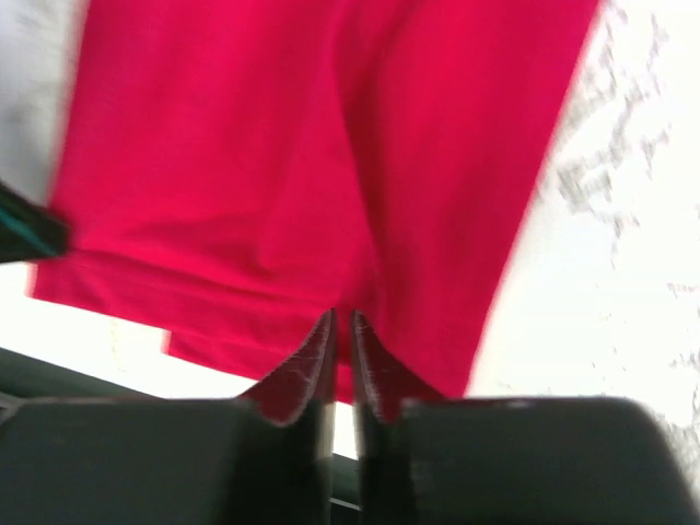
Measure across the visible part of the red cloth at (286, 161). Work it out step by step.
Actual span ≈ 17.8 cm
Edge pixels: (70, 119), (524, 208)
Apparent span = √((524 − 70)² + (208 − 119)²) = 463 px
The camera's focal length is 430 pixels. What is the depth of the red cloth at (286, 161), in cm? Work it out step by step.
Depth = focal length × actual span ÷ apparent span = 430 × 17.8 ÷ 463 = 16.5 cm
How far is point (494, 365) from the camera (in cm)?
17.5
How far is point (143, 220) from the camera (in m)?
0.164
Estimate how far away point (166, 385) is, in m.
0.183
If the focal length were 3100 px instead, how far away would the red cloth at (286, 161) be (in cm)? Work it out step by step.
Depth = focal length × actual span ÷ apparent span = 3100 × 17.8 ÷ 463 = 119.2 cm
